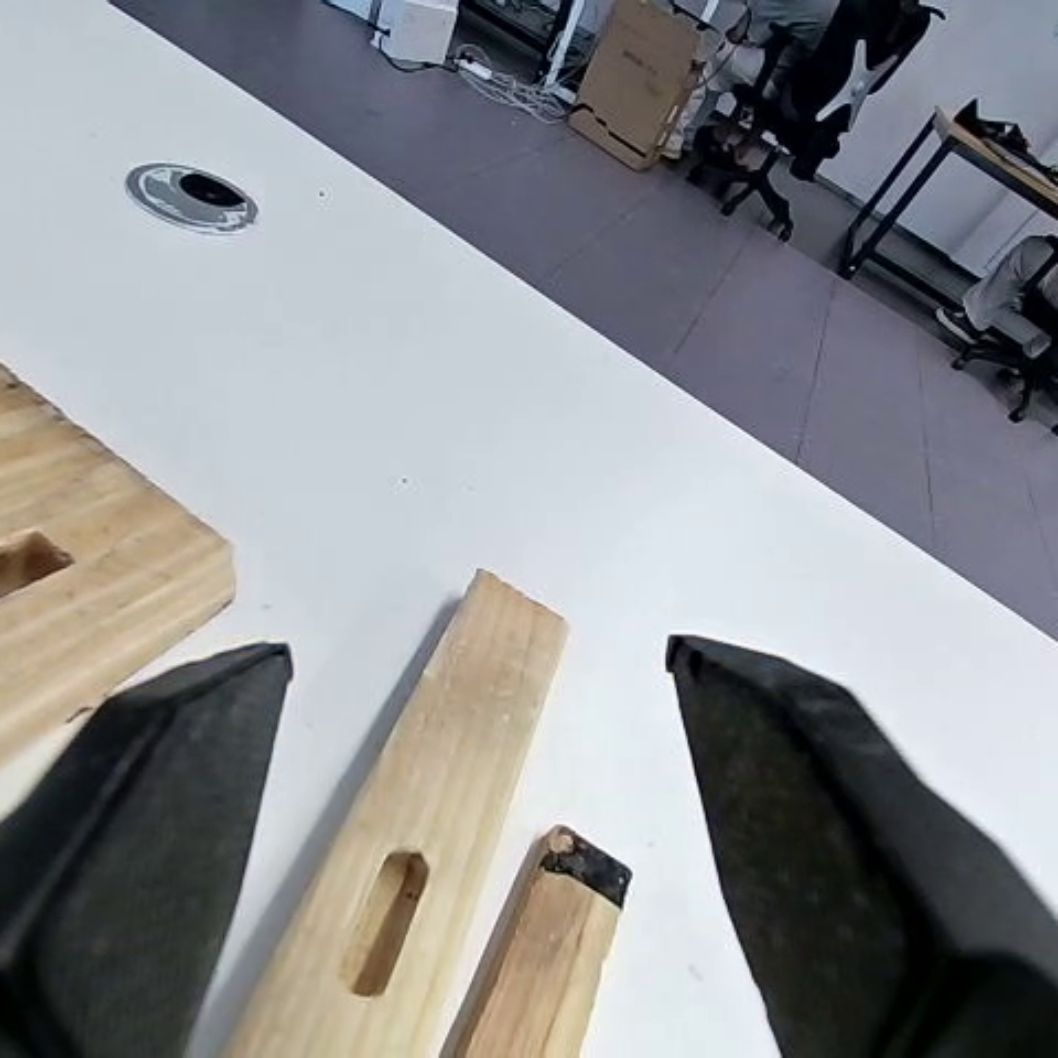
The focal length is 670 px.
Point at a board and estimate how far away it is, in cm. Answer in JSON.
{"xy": [351, 986], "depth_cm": 12.7}
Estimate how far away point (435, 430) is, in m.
0.275
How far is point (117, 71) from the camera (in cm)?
35.3
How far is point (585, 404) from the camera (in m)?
0.321
